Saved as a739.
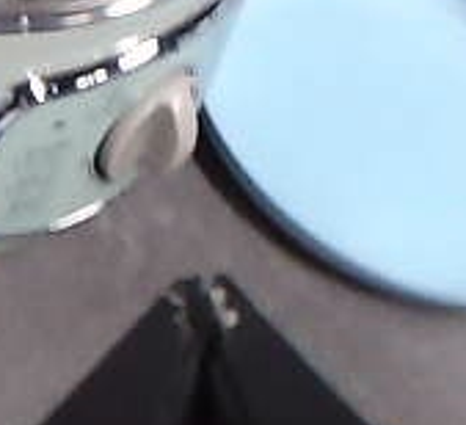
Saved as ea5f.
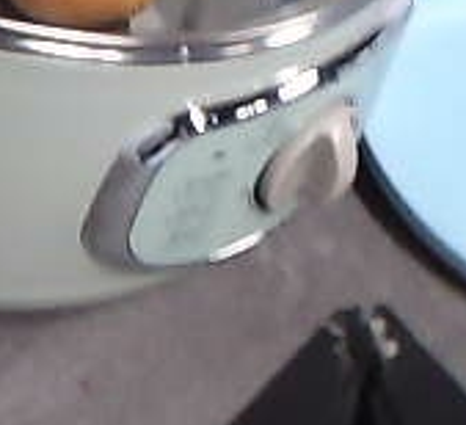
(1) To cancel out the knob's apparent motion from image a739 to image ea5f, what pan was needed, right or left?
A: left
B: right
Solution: B
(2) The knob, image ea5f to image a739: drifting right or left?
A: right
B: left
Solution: B
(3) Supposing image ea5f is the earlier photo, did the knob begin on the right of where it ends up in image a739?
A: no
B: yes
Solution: B
